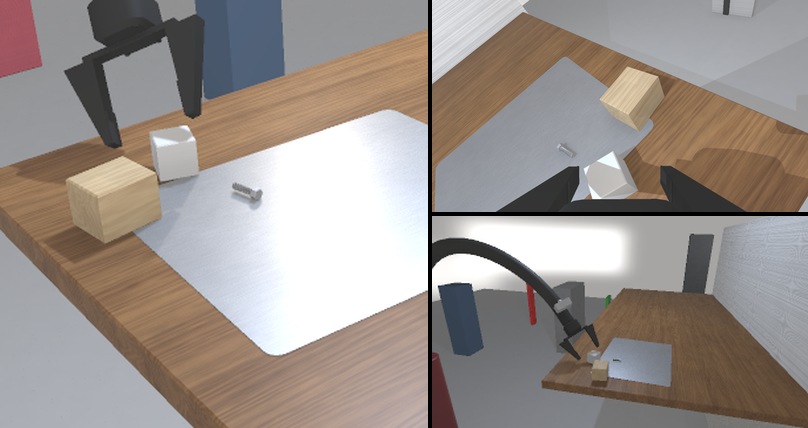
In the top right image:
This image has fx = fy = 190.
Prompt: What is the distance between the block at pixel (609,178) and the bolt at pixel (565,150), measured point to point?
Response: It comes to 9.5 centimetres.

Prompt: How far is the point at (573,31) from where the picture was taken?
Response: Roughly 242.1 centimetres from the viewpoint.

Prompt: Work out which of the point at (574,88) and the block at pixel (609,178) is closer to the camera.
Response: The block at pixel (609,178) is nearer.

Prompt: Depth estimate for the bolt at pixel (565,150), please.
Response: 24.2 centimetres from the camera.

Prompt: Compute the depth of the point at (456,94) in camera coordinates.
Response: About 47.8 centimetres from the camera.

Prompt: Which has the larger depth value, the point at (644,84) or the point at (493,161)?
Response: Looks like the point at (493,161).

